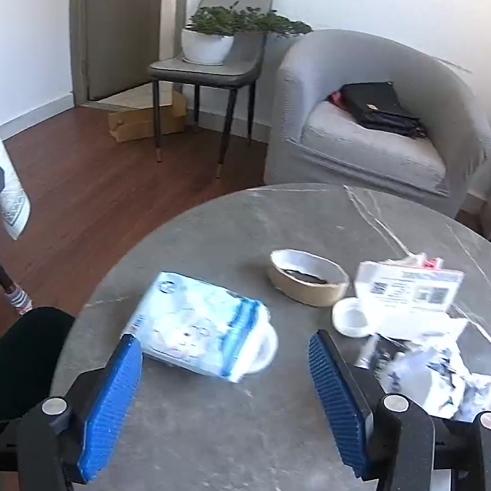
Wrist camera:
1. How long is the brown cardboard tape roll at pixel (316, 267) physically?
59 mm
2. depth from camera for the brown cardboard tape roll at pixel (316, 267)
259 mm
